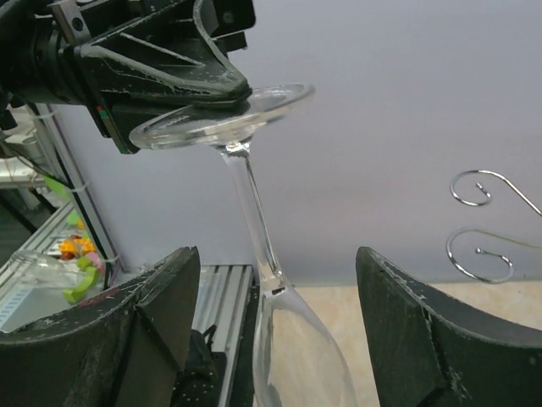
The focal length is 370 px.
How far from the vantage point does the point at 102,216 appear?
73.3 centimetres

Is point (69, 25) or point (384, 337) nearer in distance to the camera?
point (384, 337)

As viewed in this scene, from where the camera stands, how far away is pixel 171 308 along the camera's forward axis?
4.38 inches

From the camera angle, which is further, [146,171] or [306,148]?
[146,171]

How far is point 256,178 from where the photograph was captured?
0.65m

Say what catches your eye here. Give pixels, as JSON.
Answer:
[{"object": "stem", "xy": [252, 212]}, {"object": "bowl", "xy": [298, 356]}]

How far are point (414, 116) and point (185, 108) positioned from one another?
0.48 meters

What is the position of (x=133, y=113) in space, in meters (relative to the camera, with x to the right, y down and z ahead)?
(-0.069, -0.045, 0.186)

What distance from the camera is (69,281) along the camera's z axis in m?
0.80

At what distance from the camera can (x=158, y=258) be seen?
2.578 feet

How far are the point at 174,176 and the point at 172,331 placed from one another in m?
0.57

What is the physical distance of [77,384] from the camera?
6.2 centimetres

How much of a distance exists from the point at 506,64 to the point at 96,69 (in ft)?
1.79

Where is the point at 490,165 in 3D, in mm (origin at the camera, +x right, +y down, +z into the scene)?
(367, -63, 594)

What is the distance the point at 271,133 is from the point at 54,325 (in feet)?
1.78

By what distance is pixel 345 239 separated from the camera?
712 mm

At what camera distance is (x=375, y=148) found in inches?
23.53

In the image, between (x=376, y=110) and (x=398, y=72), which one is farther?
(x=376, y=110)
